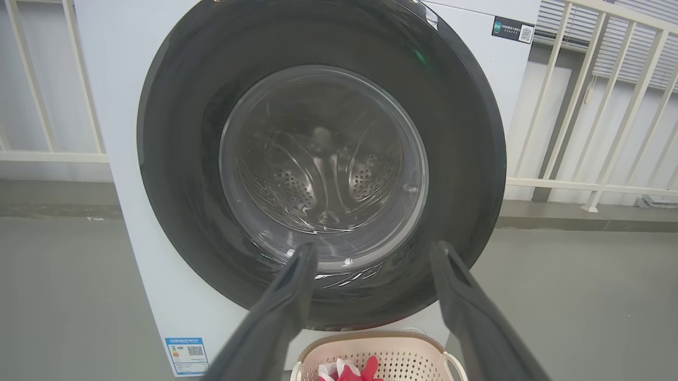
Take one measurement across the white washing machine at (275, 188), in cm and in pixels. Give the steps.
Actual size ≈ 53.0 cm
Edges: (116, 188), (503, 188)
Size in pixels = 503 - 116 = 387 px
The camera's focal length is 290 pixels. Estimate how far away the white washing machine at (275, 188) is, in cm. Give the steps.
Distance = focal length · actual size / size in pixels = 290 · 53.0 / 387 = 39.7 cm
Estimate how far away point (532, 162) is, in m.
1.58
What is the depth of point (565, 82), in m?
1.42
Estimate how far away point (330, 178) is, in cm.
47.3
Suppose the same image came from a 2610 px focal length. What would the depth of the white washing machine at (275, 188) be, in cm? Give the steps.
Distance = focal length · actual size / size in pixels = 2610 · 53.0 / 387 = 357.4 cm
